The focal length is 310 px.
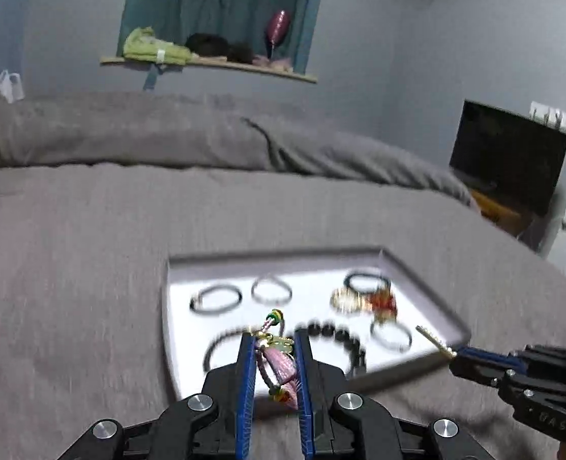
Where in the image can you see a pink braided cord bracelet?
(278,362)

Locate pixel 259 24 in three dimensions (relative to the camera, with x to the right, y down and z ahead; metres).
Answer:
(-0.201, -1.916, 2.457)

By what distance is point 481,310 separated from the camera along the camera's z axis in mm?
375

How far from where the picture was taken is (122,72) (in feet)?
5.894

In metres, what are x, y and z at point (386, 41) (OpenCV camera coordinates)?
(0.886, -1.651, 2.266)

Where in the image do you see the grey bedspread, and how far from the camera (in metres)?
[47, 311], 0.249 metres

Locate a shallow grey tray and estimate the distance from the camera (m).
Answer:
(423, 285), 0.357 m

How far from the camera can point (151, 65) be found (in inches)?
72.83

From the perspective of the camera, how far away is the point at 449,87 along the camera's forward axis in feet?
6.028

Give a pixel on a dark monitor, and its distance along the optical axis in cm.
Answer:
(507,153), 130.7 cm

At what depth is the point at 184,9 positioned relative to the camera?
2.168 m

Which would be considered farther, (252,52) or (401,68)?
(252,52)

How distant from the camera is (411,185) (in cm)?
93.6

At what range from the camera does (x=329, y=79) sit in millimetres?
2319

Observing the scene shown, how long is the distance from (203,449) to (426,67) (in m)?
2.612

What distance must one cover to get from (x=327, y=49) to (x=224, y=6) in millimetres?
1046

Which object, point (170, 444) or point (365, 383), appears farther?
point (365, 383)

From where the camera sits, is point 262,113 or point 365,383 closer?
point 365,383

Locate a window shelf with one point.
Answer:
(204, 56)

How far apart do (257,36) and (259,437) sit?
304.1 cm

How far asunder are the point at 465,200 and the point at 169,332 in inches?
42.81

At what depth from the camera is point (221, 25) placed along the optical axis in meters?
2.357
